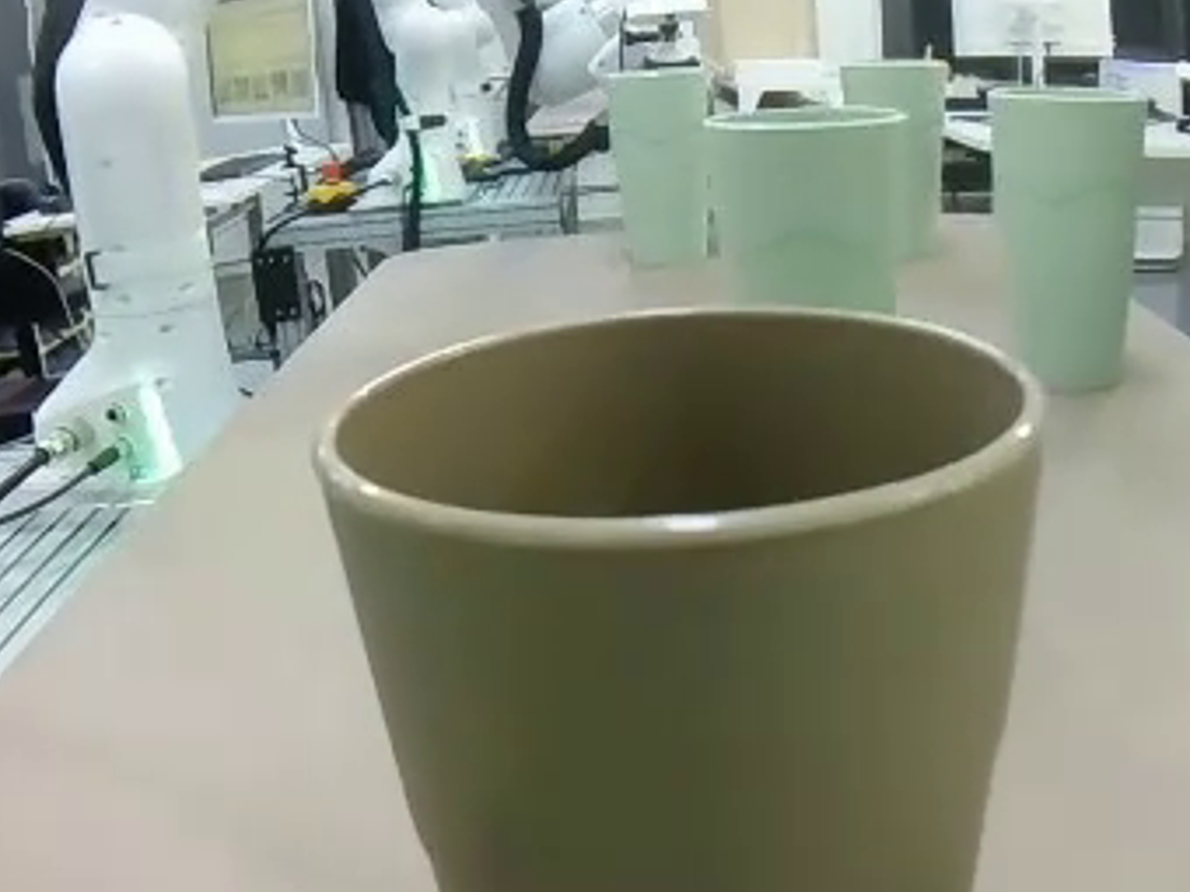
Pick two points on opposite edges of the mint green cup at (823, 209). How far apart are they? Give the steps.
Physical size ≈ 7.6 cm
Endpoints: (715, 209), (897, 209)
Apparent size = 897 - 715 = 182 px
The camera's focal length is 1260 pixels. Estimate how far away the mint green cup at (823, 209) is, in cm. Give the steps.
Distance from the camera = focal length × physical size / apparent size = 1260 × 7.6 / 182 = 52.6 cm
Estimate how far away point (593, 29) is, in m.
1.219
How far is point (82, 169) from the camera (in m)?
0.920
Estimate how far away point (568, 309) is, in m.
0.910
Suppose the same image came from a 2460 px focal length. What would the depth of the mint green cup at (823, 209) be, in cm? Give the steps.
Distance from the camera = focal length × physical size / apparent size = 2460 × 7.6 / 182 = 102.7 cm
